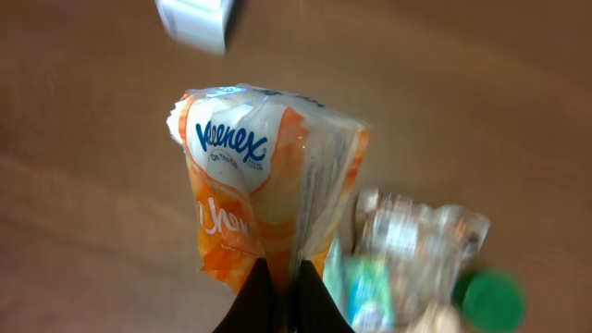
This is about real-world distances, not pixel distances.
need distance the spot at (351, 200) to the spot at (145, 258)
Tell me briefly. Straight line: 274 mm.
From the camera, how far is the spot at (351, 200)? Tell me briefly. About 400 mm.
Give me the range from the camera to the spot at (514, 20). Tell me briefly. The spot at (514, 20) sits about 450 mm away.
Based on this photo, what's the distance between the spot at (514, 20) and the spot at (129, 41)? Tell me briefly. I'd say 568 mm.
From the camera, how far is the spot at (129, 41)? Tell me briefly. I'd estimate 418 mm.
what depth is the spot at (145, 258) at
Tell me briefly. The depth is 377 mm.
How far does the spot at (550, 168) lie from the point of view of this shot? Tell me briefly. Maybe 420 mm.
